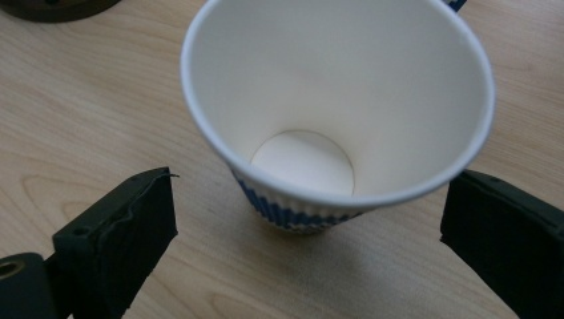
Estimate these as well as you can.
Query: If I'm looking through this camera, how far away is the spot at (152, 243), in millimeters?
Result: 75
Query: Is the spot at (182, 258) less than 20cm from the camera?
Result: Yes
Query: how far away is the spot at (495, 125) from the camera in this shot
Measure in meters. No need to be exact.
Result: 0.18
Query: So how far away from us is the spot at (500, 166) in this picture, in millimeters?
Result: 166
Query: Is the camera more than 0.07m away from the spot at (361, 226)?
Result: Yes
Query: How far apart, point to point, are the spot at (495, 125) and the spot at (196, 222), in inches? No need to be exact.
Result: 7
